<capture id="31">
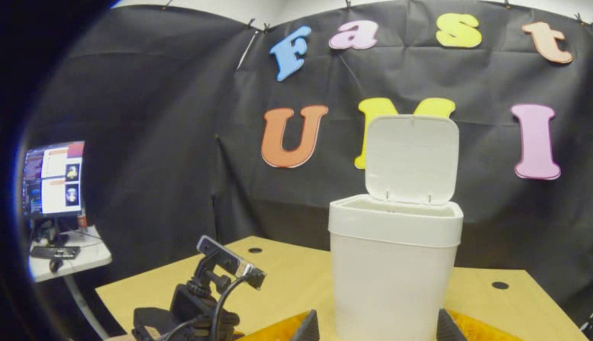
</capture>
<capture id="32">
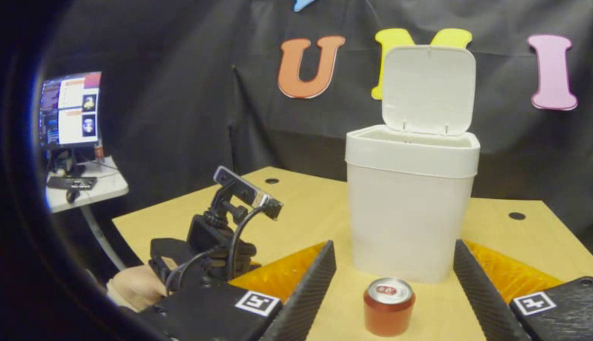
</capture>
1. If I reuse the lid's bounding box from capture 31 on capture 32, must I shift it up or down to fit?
up
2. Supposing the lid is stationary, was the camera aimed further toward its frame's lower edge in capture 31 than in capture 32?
no
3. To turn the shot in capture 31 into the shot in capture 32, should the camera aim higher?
no
